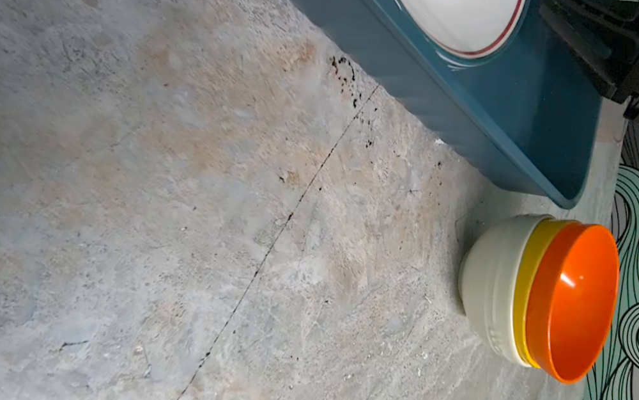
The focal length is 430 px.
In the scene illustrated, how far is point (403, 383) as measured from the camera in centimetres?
31.6

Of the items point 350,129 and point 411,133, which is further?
point 411,133

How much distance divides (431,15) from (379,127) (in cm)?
7.0

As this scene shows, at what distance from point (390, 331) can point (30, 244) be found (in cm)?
21.6

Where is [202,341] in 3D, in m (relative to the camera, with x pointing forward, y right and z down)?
(0.210, -0.052, 0.062)

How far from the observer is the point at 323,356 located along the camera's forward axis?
10.27 inches

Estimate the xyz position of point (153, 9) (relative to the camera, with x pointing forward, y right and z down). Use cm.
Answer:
(18.6, -6.5, -7.2)

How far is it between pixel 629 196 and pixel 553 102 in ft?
1.591

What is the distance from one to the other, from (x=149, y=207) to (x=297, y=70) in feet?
0.323

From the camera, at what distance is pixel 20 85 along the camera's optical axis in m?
0.161

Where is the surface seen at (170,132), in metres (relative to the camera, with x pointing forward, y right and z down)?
(0.193, -0.061, -0.027)

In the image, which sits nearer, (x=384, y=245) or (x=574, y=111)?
(x=384, y=245)

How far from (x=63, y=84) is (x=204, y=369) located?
0.127 meters

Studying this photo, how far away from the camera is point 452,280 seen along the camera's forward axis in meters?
0.352

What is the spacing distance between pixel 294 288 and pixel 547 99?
312 mm

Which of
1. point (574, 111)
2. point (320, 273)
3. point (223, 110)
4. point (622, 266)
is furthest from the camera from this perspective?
point (622, 266)

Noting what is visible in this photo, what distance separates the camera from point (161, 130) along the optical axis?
0.626 ft

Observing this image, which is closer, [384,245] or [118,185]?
[118,185]

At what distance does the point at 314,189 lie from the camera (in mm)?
246

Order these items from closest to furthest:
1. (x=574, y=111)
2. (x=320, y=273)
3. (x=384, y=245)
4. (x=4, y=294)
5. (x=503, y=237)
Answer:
(x=4, y=294), (x=320, y=273), (x=384, y=245), (x=503, y=237), (x=574, y=111)

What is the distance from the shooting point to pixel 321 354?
259 millimetres

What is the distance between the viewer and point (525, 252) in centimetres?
29.4

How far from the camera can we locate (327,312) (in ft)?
0.853
